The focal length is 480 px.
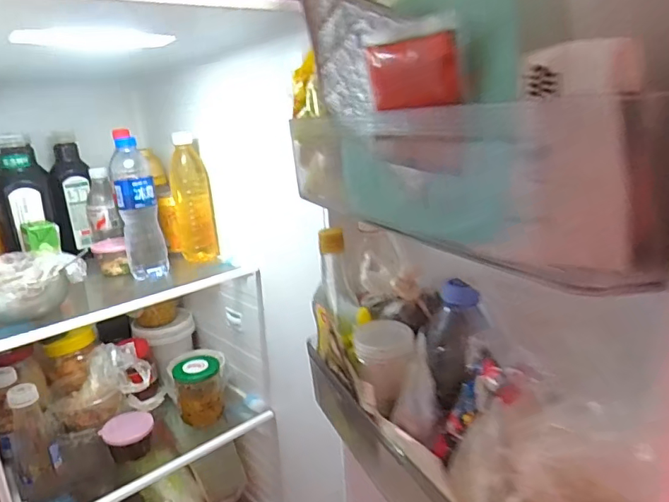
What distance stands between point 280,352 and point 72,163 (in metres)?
0.516

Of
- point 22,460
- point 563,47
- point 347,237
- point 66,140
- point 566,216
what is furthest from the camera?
point 66,140

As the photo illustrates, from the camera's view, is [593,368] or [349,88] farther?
[349,88]

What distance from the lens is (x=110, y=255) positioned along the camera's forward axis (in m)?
0.798

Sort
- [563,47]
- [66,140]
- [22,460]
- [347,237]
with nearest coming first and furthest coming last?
[563,47] → [347,237] → [22,460] → [66,140]

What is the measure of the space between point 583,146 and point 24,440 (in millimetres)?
850

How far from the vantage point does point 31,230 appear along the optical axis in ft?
2.285

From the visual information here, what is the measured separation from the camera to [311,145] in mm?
476

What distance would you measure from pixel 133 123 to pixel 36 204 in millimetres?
308

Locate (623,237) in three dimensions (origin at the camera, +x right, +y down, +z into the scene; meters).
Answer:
(0.131, -0.006, 0.232)

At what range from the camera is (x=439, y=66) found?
27.3 centimetres

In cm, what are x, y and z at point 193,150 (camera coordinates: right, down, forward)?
(-24.3, -17.4, 80.6)

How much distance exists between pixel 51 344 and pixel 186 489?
382 mm

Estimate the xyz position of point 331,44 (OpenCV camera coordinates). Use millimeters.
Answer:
(-3, -159, 368)

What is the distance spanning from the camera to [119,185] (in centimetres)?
71.9

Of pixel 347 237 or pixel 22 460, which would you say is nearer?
pixel 347 237

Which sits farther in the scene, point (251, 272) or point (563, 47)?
point (251, 272)

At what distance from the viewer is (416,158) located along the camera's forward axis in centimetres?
33.9

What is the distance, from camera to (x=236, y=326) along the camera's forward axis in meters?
0.887

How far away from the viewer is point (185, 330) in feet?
3.247

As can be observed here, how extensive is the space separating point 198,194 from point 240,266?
0.480ft

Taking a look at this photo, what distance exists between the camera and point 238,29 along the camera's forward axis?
713 millimetres

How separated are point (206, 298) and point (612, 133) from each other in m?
0.863
